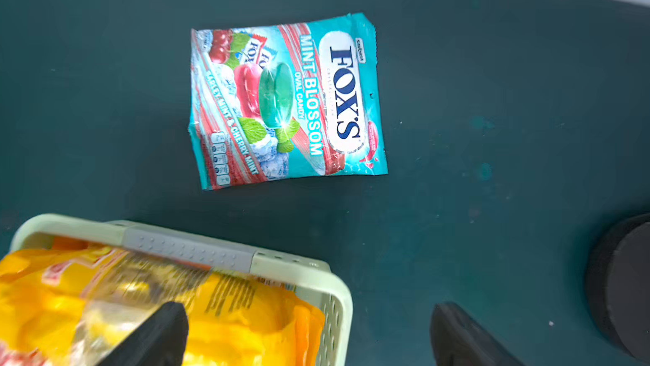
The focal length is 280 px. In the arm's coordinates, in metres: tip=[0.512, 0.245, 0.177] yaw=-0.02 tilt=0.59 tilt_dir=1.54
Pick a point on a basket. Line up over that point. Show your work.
Basket: at (321, 288)
Going straight down, the gripper lands at: (304, 265)
Gap right in the picture ≈ 0.010 m
Gap up in the picture ≈ -0.012 m
Picture right, in the arm's axes = (cos(yaw), sin(yaw)) = (cos(-0.02), sin(-0.02)) = (1.000, -0.020)
Picture up, in the arm's axes = (-sin(yaw), cos(yaw)) = (0.020, 1.000)
Move = gap right * picture right + gap up * picture up = 0.010 * (1.000, -0.020) + (-0.012) * (0.020, 1.000) = (0.010, -0.012) m
New position = tip + move = (0.512, 0.245) + (0.010, -0.012) = (0.522, 0.233) m
Distance to move = sqrt(0.010^2 + (-0.012)^2) = 0.016 m
Lined up already (within 0.02 m)? 0.016 < 0.02, so yes
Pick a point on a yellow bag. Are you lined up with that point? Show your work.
Yellow bag: at (58, 304)
Going straight down, the gripper lands at: (304, 265)
Gap right in the picture ≈ -0.126 m
Gap up in the picture ≈ -0.013 m
Picture right, in the arm's axes = (cos(yaw), sin(yaw)) = (cos(-0.02), sin(-0.02)) = (1.000, -0.020)
Picture up, in the arm's axes = (-sin(yaw), cos(yaw)) = (0.020, 1.000)
Move = gap right * picture right + gap up * picture up = -0.126 * (1.000, -0.020) + (-0.013) * (0.020, 1.000) = (-0.126, -0.010) m
New position = tip + move = (0.512, 0.245) + (-0.126, -0.010) = (0.386, 0.235) m
Distance to move = sqrt((-0.126)^2 + (-0.010)^2) = 0.126 m
Lined up (within 0.02 m)? 0.126 >= 0.02, so no
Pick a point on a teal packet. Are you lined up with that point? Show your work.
Teal packet: at (285, 114)
Going straight down, the gripper lands at: (304, 265)
Gap right in the picture ≈ -0.017 m
Gap up in the picture ≈ 0.106 m
Picture right, in the arm's axes = (cos(yaw), sin(yaw)) = (cos(-0.02), sin(-0.02)) = (1.000, -0.020)
Picture up, in the arm's axes = (-sin(yaw), cos(yaw)) = (0.020, 1.000)
Move = gap right * picture right + gap up * picture up = -0.017 * (1.000, -0.020) + 0.106 * (0.020, 1.000) = (-0.015, 0.106) m
New position = tip + move = (0.512, 0.245) + (-0.015, 0.106) = (0.497, 0.351) m
Distance to move = sqrt((-0.015)^2 + 0.106^2) = 0.107 m
Lined up (within 0.02 m)? 0.107 >= 0.02, so no
